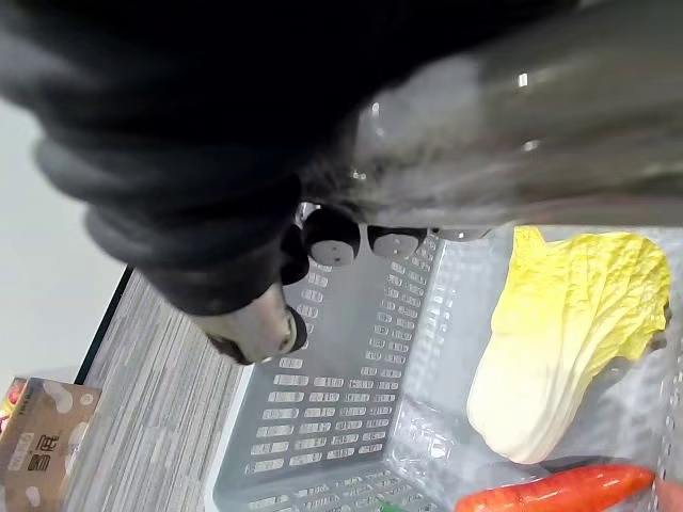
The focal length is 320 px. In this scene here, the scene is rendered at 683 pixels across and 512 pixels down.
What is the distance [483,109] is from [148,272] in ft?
0.22

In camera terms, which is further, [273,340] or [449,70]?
[273,340]

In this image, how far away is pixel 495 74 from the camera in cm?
4.4

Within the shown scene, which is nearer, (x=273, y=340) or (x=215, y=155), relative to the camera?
(x=215, y=155)

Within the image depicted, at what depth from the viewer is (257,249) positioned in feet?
0.21

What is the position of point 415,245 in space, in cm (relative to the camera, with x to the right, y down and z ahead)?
(2.8, -0.7, 10.6)

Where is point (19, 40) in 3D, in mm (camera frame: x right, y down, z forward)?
(-37, -27, 37)

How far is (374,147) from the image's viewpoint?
6.0 centimetres

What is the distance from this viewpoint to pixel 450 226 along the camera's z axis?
0.07 metres

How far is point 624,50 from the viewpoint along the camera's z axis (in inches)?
1.49

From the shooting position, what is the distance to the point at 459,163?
2.21 inches

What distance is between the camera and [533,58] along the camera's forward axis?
4.2 cm

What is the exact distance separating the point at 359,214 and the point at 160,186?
47mm

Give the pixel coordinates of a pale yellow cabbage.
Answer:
[565, 342]

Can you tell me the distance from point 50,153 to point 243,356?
0.07 meters

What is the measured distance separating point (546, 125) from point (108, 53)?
58mm

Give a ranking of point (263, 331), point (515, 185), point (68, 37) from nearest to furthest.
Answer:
point (68, 37) → point (515, 185) → point (263, 331)

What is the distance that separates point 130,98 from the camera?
41 millimetres
